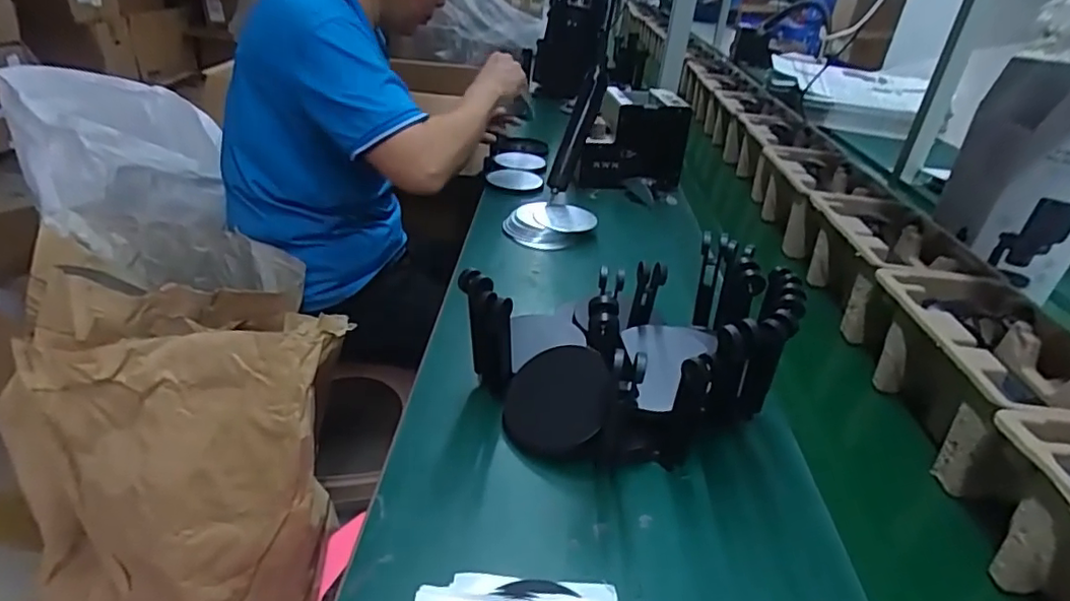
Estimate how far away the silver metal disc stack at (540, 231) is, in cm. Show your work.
Opposite edges: (503, 221), (591, 231)
Real size ≈ 12.9 cm
Apparent size = √((591 − 503)² + (231 − 221)²) = 89 px
Focal length ≈ 600 px
Distance = focal length × real size / apparent size = 600 × 12.9 / 89 = 87.0 cm
